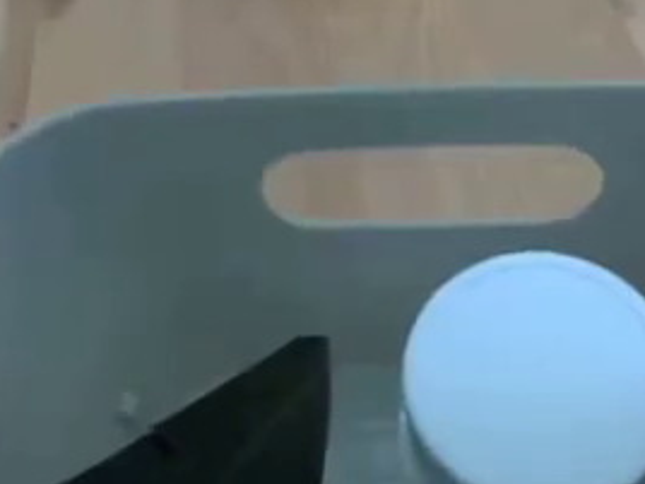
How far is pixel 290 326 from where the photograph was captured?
0.534 feet

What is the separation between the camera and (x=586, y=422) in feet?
0.290

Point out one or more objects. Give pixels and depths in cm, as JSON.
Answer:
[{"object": "white pill bottle", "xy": [542, 400], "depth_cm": 9.1}]

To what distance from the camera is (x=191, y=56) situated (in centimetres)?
25.2

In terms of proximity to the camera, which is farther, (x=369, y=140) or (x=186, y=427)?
(x=369, y=140)

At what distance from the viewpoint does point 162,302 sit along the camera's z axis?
0.151m

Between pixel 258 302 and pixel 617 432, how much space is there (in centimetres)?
8.4

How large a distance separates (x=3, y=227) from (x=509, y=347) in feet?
0.247

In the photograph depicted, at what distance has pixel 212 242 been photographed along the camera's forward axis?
0.143 metres

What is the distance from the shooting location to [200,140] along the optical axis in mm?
126

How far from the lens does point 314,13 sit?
10.09 inches

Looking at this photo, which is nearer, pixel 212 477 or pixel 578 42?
pixel 212 477

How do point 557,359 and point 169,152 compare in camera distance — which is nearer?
point 557,359

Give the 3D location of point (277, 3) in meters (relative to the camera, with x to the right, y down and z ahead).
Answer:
(-0.014, -0.079, 0.262)

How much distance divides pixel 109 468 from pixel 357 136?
6.8 centimetres

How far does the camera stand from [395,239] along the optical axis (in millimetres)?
143

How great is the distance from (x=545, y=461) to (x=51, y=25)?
0.236 m

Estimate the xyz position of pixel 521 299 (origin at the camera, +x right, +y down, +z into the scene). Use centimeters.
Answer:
(2.6, 0.7, 9.8)
